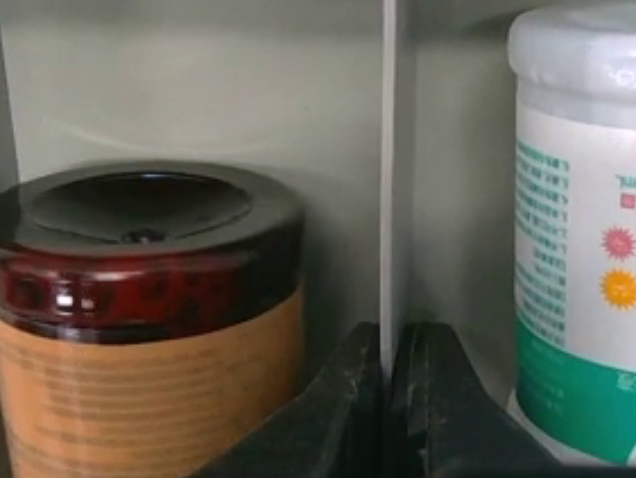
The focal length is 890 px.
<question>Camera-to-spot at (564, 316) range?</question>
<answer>109 millimeters</answer>
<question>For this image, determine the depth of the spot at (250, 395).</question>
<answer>126 millimeters</answer>
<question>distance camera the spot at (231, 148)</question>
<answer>145 millimeters</answer>
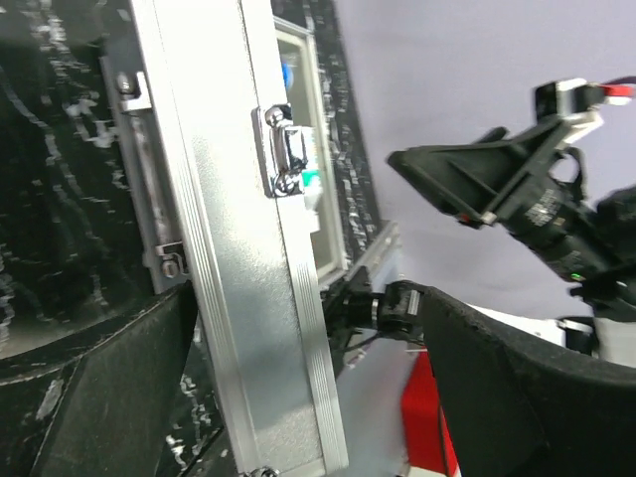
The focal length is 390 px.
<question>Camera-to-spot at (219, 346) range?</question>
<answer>125 millimeters</answer>
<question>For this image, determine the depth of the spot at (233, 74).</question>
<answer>125 millimeters</answer>
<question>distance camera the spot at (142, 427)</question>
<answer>101 millimeters</answer>
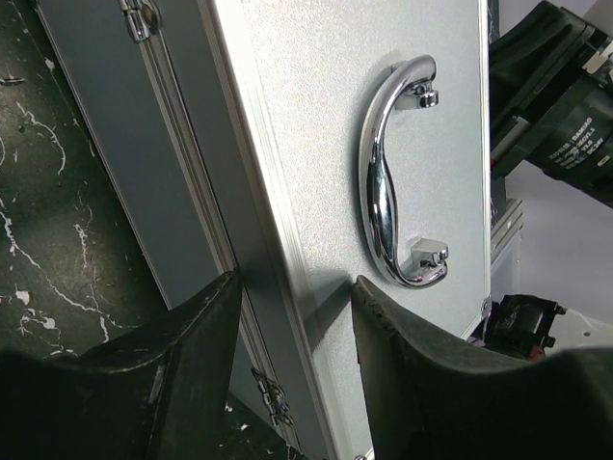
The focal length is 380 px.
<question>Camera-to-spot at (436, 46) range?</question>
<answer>155 millimeters</answer>
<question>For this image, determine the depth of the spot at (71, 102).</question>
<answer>205 millimeters</answer>
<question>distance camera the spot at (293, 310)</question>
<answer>130 millimeters</answer>
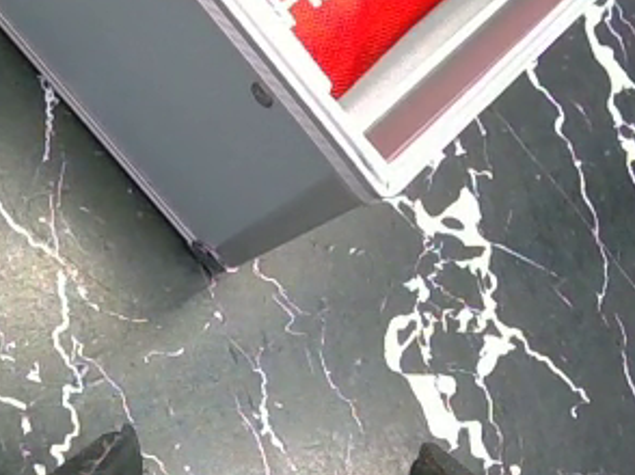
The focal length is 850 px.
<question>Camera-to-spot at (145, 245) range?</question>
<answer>270 millimeters</answer>
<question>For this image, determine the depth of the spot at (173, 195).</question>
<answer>256 millimeters</answer>
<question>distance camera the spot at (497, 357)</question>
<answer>315 millimeters</answer>
